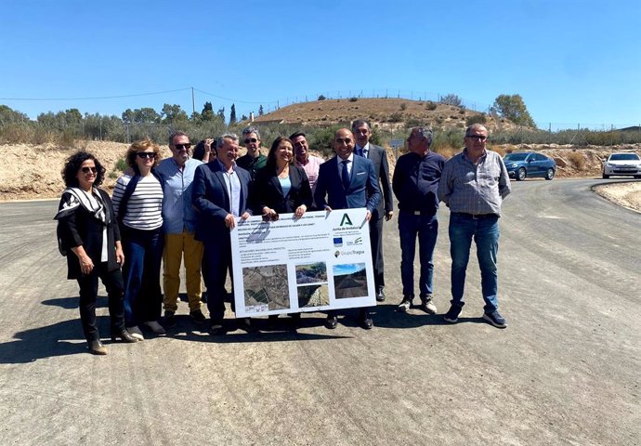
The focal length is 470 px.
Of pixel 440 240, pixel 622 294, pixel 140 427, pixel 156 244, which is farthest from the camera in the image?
pixel 440 240

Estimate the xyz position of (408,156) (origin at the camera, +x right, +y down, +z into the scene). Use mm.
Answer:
(1060, -802, 5711)

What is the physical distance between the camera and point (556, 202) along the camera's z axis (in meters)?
16.9

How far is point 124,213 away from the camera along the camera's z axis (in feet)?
15.7

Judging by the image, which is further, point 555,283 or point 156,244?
point 555,283

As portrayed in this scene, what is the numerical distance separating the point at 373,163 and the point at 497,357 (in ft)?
8.94

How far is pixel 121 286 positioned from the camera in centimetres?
464

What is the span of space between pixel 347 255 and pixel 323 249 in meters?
0.28

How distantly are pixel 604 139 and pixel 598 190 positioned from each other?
108 ft

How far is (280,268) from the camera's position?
16.5 feet

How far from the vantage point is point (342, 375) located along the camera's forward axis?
4.04 metres

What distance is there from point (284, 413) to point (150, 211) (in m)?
2.53

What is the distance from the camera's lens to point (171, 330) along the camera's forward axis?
5168 mm

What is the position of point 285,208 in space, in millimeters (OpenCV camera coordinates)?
(-376, -156, 5109)

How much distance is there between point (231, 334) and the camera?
5.09m

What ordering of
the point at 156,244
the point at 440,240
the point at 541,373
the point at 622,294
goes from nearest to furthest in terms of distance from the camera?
the point at 541,373 < the point at 156,244 < the point at 622,294 < the point at 440,240

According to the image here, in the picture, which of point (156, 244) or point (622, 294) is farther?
point (622, 294)

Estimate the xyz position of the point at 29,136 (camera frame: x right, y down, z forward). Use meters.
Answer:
(-14.95, -4.46, 24.27)

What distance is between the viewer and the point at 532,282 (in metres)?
6.95

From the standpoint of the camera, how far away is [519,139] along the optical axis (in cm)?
4700

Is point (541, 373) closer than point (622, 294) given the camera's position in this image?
Yes

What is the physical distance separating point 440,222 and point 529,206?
514 cm

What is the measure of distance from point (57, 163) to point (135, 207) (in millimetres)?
21251
